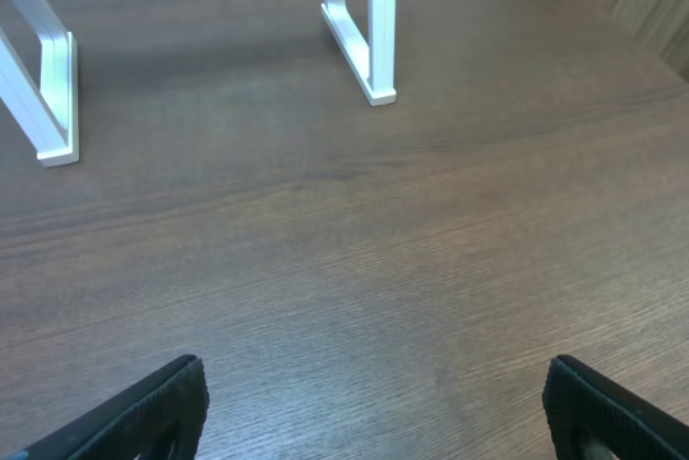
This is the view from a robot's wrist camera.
In the wrist camera image, the vertical offset of the stand leg @ (x=44, y=109) from the gripper's pointing line is 0.007 m up.
Lining my fingers up with the stand leg @ (x=44, y=109) takes a sideways move of 0.255 m to the left.
Moving straight along its axis, the tool tip reaches the level of the stand leg @ (x=44, y=109) after 0.244 m.
